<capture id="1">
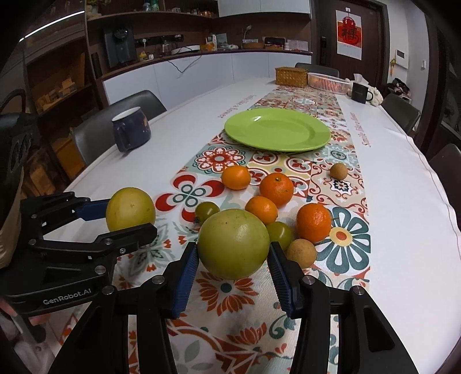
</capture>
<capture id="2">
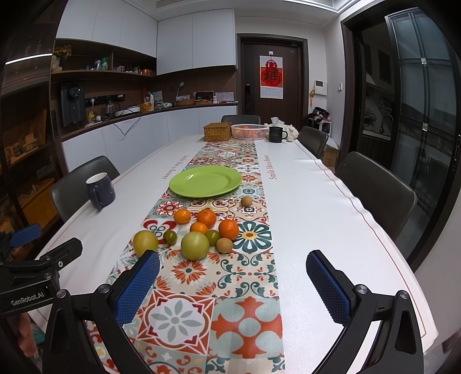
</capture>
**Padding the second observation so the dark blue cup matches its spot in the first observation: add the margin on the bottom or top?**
Bottom

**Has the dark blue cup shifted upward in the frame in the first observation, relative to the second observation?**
Yes

